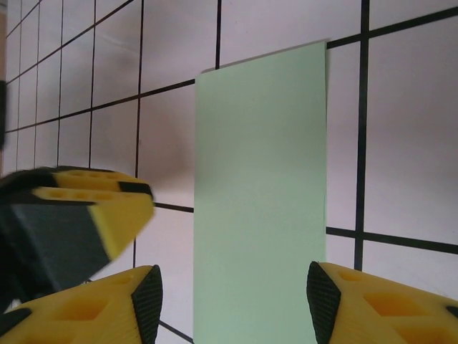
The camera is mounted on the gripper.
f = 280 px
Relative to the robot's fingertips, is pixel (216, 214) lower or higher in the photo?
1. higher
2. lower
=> 1
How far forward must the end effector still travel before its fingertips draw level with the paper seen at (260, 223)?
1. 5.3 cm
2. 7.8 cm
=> 2
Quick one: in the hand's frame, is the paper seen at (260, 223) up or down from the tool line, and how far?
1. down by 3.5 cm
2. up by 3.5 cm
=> 1
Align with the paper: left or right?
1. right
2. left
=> 1
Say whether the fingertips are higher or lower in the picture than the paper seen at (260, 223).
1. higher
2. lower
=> 2
